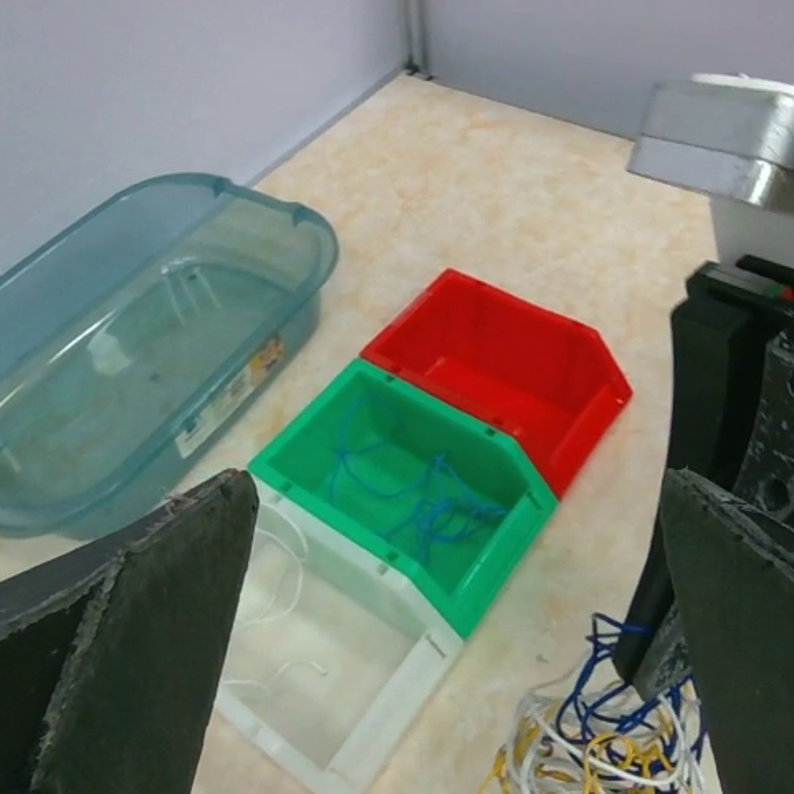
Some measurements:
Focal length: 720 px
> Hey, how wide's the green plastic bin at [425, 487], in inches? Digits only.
4.6
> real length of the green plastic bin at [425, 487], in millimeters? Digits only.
184
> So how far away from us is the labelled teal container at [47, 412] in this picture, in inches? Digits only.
24.5
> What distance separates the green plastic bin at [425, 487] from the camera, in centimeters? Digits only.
55.7
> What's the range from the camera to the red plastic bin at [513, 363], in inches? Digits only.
23.9
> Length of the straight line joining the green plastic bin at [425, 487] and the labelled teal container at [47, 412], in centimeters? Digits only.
34.6
